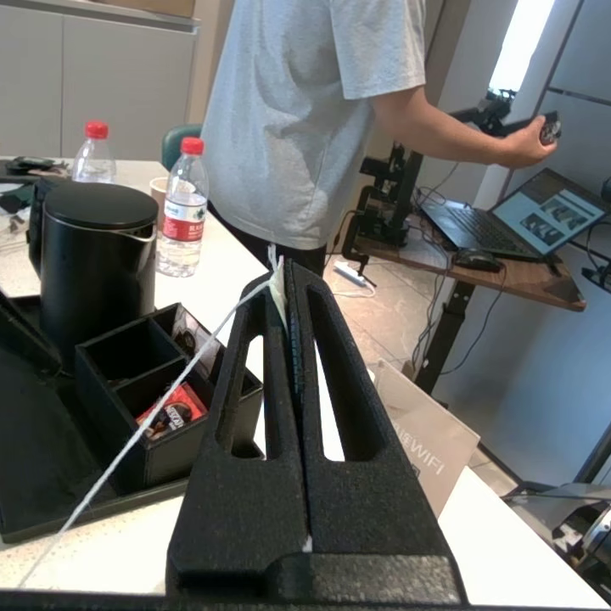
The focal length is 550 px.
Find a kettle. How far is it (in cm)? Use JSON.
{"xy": [98, 262], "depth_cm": 55.3}
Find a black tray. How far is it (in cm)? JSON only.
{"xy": [34, 458], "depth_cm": 50.5}
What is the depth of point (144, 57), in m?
2.16
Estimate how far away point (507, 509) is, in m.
0.53
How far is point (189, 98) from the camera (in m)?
2.31
